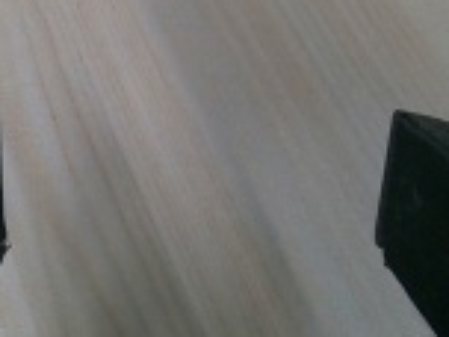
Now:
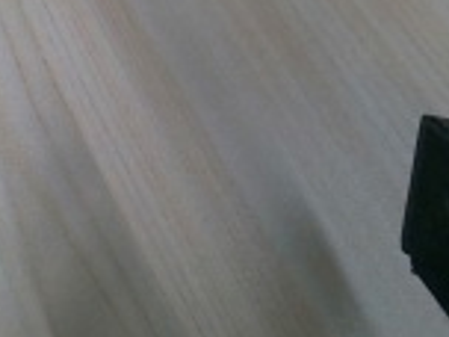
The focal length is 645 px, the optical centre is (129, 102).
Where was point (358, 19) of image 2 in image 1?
[384, 89]
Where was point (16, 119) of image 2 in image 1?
[49, 171]
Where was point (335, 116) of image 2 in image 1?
[356, 185]
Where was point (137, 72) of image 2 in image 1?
[167, 130]
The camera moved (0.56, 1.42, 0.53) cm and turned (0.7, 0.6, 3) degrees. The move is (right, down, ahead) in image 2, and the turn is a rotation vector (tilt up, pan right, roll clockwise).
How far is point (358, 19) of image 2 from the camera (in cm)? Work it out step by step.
Same point in image 1: (384, 89)
Lens distortion: small
Corrected for the turn = (384, 89) rotated by (-0.7, -0.6, -3) degrees = (375, 84)
Disparity in y = 84 - 19 = 65 px
Pixels from centre = 84 - 102 = -18 px
Depth = (focal length × move down - pixels from centre × move ahead) / disparity = (645 × 1.42 - (-18) × 0.53) / 65 = (915.9 - (-9.54)) / 65 = 925.44 / 65 = 14.2 cm
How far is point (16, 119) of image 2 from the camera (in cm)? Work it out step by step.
Same point in image 1: (49, 171)
Lens distortion: small
Corrected for the turn = (49, 171) rotated by (-0.7, -0.6, -3) degrees = (46, 183)
Disparity in y = 183 - 119 = 64 px
Pixels from centre = 183 - 102 = 81 px
Depth = (focal length × move down - pixels from centre × move ahead) / disparity = (645 × 1.42 - 81 × 0.53) / 64 = (915.9 - 42.93) / 64 = 872.97 / 64 = 13.6 cm
